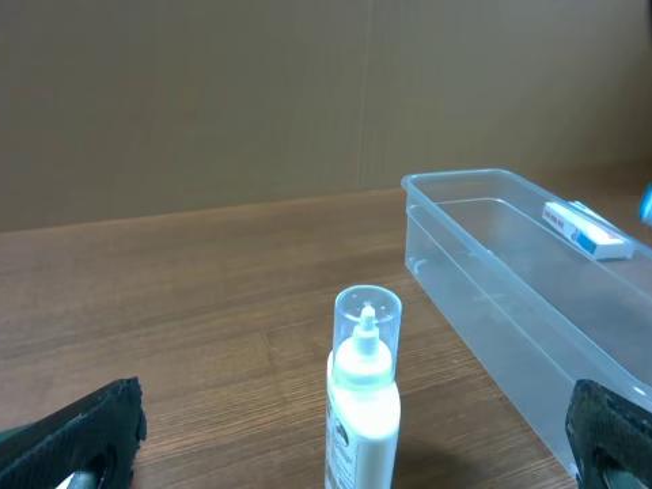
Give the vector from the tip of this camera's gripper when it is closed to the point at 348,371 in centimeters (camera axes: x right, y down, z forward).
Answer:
(0.3, 1.9, 8.9)

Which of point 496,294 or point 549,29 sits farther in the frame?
point 549,29

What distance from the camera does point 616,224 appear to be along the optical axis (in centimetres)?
56.5

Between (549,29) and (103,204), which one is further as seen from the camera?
(549,29)

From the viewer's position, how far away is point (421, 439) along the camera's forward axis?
29.1 cm

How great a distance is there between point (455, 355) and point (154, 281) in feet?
0.994

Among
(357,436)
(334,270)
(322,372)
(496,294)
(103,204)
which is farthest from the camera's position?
(103,204)

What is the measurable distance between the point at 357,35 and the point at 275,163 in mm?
196

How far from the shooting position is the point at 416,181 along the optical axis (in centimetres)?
43.7

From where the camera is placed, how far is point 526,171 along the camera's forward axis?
741 mm

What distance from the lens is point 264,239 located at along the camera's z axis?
1.755 feet

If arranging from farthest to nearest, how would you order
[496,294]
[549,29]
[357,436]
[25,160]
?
[549,29], [25,160], [496,294], [357,436]

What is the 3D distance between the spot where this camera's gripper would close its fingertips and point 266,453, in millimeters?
220

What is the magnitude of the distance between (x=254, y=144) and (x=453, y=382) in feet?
1.297

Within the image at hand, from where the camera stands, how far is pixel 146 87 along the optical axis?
51.9 cm

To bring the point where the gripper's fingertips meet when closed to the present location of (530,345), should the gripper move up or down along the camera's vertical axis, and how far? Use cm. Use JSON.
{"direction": "down", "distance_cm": 3.1}

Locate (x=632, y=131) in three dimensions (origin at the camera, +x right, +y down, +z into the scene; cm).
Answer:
(56.4, -20.9, 76.7)

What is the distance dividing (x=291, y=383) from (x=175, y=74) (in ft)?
1.256

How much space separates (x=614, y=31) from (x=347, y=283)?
0.603m

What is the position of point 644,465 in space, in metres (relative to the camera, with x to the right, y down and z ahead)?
(0.051, 0.036, 0.067)

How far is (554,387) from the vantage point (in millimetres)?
258

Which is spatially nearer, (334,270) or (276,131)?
(334,270)

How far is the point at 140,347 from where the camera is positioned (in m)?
0.377

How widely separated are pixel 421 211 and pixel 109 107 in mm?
375

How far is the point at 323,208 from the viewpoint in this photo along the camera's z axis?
2.006 ft

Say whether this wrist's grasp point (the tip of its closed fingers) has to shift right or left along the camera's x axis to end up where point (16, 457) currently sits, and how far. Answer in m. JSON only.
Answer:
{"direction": "left", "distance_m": 0.050}

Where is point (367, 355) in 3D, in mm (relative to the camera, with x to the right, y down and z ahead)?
(18, 47, 186)
